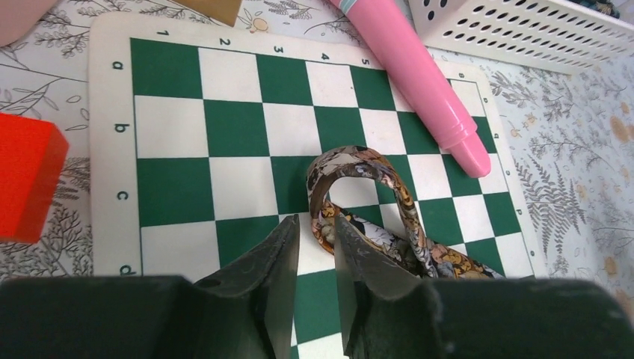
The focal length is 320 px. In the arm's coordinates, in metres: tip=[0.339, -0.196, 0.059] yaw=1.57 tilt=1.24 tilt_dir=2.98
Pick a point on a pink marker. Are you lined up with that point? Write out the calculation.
Pink marker: pixel (375, 15)
Spot straight below the gripper: (279, 238)
Offset right in the image ≈ 0.056 m
Offset up in the image ≈ 0.165 m
Image right, in the arm's axes = (cos(yaw), sin(yaw)) = (cos(1.57), sin(1.57)) = (0.001, 1.000)
Image up, in the arm's axes = (-sin(yaw), cos(yaw)) = (-1.000, 0.001)
Move = offset right · image right + offset up · image up = 0.056 · (0.001, 1.000) + 0.165 · (-1.000, 0.001) = (-0.165, 0.056) m
New position = tip + move = (0.339, -0.196) + (-0.165, 0.056) = (0.174, -0.140) m
Distance to move = √((-0.165)² + 0.056²) = 0.174 m
Lined up (within 0.02 m)? 0.174 ≥ 0.02, so no
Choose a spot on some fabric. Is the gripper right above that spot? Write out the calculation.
Fabric: pixel (428, 259)
Spot straight below the gripper: (279, 238)
Offset right in the image ≈ 0.090 m
Offset up in the image ≈ -0.011 m
Image right, in the arm's axes = (cos(yaw), sin(yaw)) = (cos(1.57), sin(1.57)) = (0.001, 1.000)
Image up, in the arm's axes = (-sin(yaw), cos(yaw)) = (-1.000, 0.001)
Move = offset right · image right + offset up · image up = 0.090 · (0.001, 1.000) + (-0.011) · (-1.000, 0.001) = (0.011, 0.090) m
New position = tip + move = (0.339, -0.196) + (0.011, 0.090) = (0.350, -0.106) m
Distance to move = √(0.011² + 0.090²) = 0.091 m
Lined up (within 0.02 m)? 0.091 ≥ 0.02, so no
